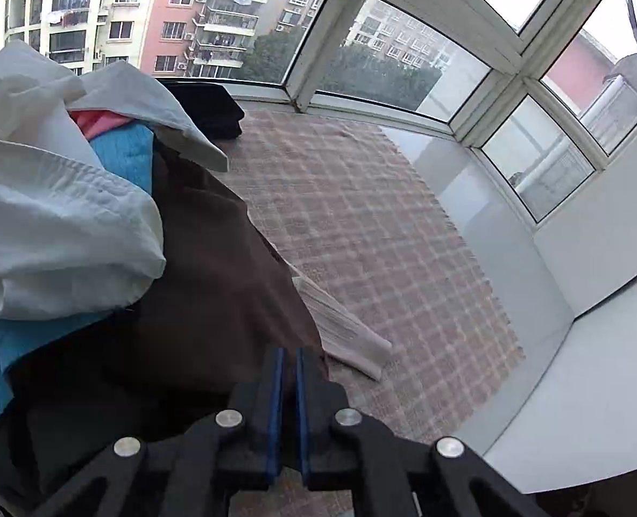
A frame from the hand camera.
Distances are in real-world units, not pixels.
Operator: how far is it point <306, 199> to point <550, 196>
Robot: 933 millimeters
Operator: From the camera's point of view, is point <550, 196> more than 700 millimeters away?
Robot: Yes
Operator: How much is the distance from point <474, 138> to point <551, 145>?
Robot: 316 millimeters
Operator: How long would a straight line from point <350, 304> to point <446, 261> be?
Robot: 259 millimeters
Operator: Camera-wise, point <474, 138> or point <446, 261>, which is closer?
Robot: Point <446, 261>
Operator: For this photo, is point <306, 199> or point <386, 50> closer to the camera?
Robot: Point <306, 199>
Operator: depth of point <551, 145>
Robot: 913 millimeters
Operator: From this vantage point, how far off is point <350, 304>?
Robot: 436 millimeters
